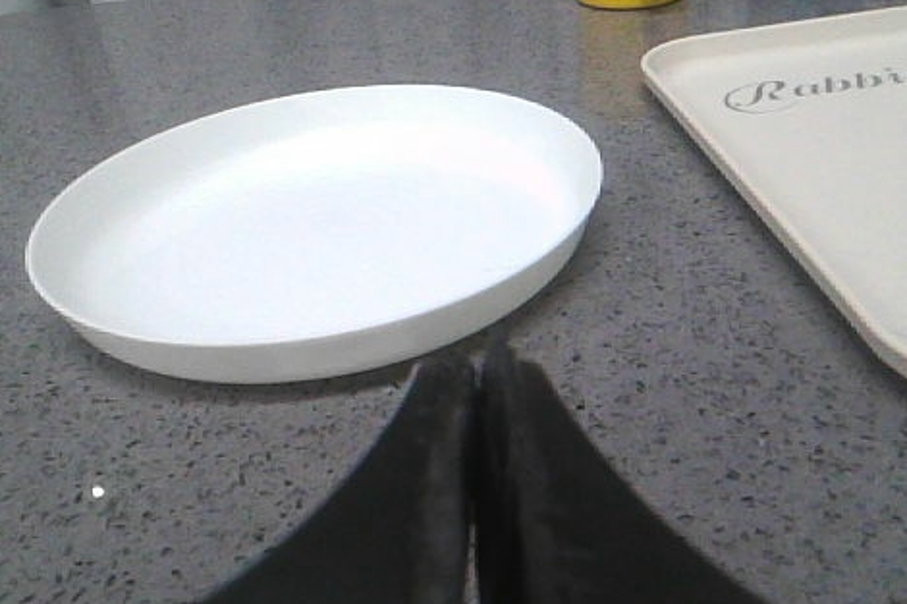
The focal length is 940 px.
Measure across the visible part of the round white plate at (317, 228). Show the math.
True size ≈ 16.9 cm
Edges: (31, 283), (600, 188)
Size in pixels = √((600 − 31)² + (283 − 188)²) = 577 px
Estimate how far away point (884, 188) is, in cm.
31.4
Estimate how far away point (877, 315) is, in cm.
25.2
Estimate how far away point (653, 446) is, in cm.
21.8
